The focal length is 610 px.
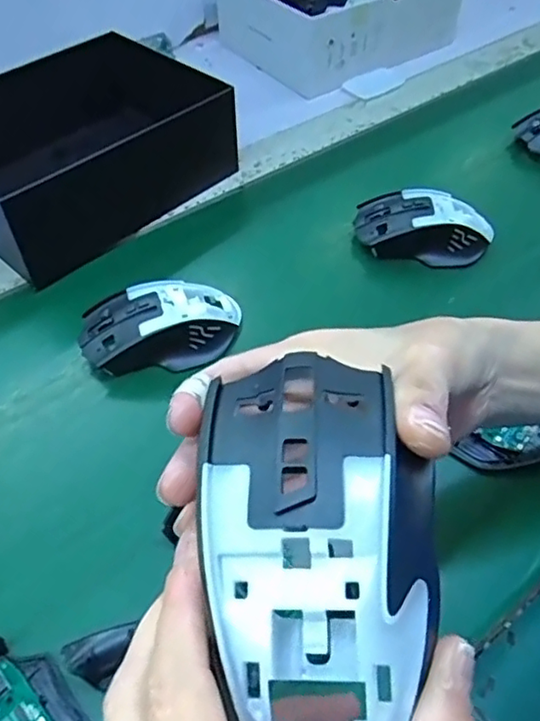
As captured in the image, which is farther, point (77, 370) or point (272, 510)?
point (77, 370)

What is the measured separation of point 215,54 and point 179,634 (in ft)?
2.487

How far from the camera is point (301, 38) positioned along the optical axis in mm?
640

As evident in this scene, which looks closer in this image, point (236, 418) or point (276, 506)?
point (276, 506)

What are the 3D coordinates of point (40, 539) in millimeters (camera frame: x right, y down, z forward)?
(-141, 110, 379)

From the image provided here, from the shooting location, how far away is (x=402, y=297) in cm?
51.7

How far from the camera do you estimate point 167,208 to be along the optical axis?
1.813 ft

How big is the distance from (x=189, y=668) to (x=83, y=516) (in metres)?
0.253

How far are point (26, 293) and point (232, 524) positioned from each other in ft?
1.287

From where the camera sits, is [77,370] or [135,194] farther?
[135,194]

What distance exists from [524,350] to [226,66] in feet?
2.021

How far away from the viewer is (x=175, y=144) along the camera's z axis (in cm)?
53.3

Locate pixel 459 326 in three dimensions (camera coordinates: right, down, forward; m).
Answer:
(0.078, -0.014, 0.248)

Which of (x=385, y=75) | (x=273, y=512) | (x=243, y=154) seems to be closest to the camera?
(x=273, y=512)

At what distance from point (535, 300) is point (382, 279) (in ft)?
0.407

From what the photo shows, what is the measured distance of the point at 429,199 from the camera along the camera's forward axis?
49.4cm

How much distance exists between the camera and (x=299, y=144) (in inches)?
24.09

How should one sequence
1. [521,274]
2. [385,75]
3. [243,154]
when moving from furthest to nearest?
[385,75] → [243,154] → [521,274]

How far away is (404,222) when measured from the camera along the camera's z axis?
1.602 feet

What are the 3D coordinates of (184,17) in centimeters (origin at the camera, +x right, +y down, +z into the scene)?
(-11.0, -44.0, 75.9)

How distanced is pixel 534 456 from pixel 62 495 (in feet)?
0.989

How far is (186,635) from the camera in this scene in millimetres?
156

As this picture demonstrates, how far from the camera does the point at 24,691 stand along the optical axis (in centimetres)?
30.4
